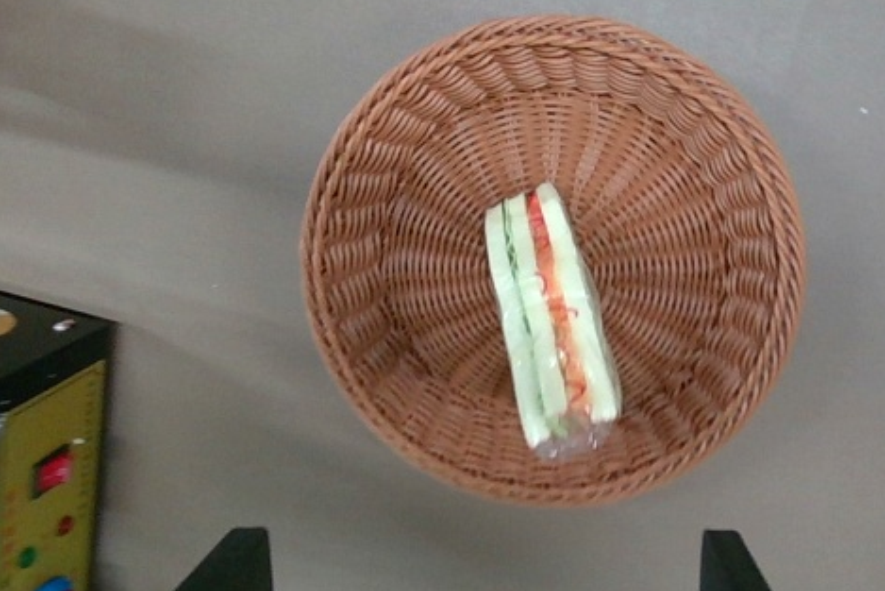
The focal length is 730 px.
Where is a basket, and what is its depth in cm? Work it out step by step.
Position in the image: (693, 163)
Edge pixels: (300, 260), (804, 260)
Span in pixels = 804 − 300 = 504 px
True span ≈ 29.1 cm
Distance from the camera = focal length × true span / span in pixels = 730 × 29.1 / 504 = 42.1 cm
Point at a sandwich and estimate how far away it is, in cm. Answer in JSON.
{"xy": [550, 316], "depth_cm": 39.4}
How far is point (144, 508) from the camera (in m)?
0.549
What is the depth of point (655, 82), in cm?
40.3
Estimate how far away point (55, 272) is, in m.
0.498
